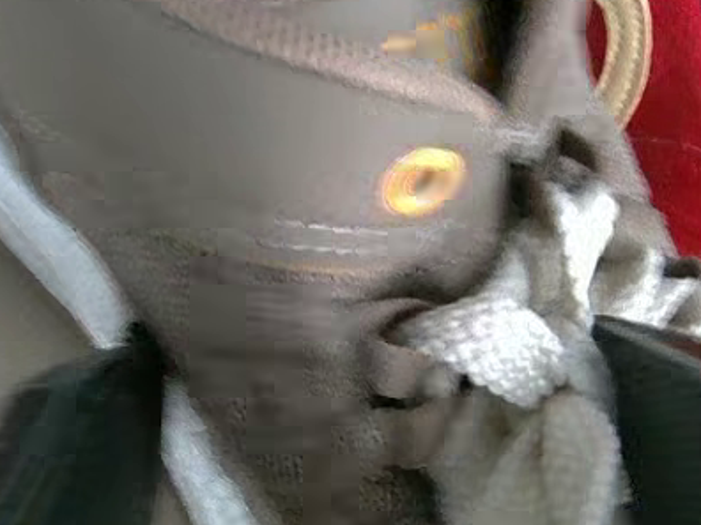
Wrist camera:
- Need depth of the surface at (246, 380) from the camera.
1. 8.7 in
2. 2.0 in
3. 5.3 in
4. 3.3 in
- 4. 3.3 in
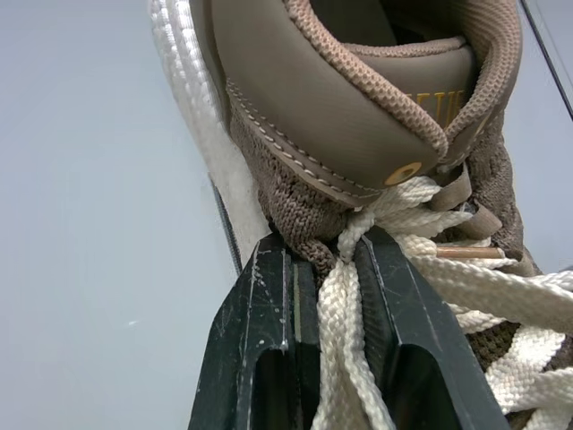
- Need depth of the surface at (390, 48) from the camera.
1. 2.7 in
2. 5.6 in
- 1. 2.7 in
